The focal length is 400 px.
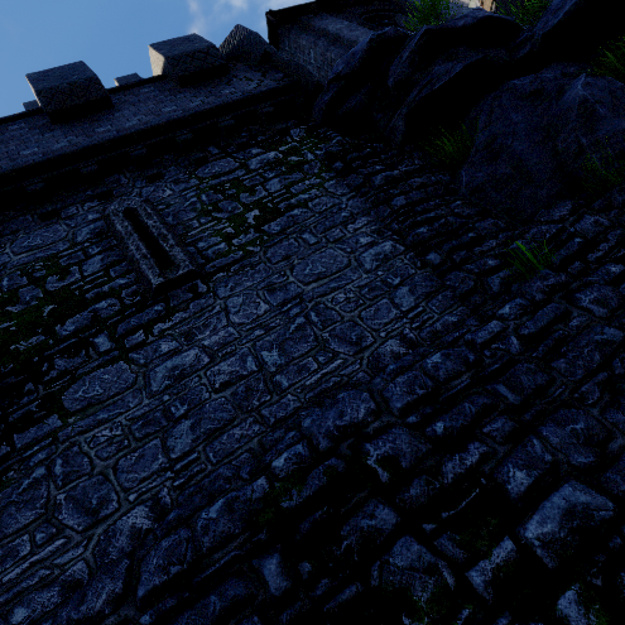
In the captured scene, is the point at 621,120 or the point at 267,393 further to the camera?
the point at 621,120

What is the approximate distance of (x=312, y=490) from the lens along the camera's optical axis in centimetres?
377

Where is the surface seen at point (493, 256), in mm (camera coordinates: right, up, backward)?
(2637, 804, -6026)

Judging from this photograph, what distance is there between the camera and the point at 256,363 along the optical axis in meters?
5.18

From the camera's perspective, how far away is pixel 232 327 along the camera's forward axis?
5.56 metres

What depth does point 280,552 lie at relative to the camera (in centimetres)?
347

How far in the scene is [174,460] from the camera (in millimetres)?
4372

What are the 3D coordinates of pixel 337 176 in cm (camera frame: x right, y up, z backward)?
(47, 262, -790)

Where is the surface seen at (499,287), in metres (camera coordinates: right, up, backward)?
(2.56, 0.34, -5.64)

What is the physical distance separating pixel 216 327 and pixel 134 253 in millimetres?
2081

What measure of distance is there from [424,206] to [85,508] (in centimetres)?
640

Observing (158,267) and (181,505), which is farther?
(158,267)

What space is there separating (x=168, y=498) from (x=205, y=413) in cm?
98

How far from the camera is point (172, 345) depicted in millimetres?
5385

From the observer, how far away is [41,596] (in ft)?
11.7

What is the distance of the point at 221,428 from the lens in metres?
4.60

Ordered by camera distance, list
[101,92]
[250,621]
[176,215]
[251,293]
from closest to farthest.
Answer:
[250,621] < [251,293] < [176,215] < [101,92]

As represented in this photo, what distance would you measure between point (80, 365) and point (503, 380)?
5.22m

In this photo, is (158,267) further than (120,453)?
Yes

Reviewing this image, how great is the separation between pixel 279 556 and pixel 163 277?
13.7 feet

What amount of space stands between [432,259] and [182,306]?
379cm

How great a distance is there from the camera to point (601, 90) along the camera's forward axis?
666 centimetres

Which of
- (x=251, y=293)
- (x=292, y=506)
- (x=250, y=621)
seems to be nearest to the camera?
(x=250, y=621)
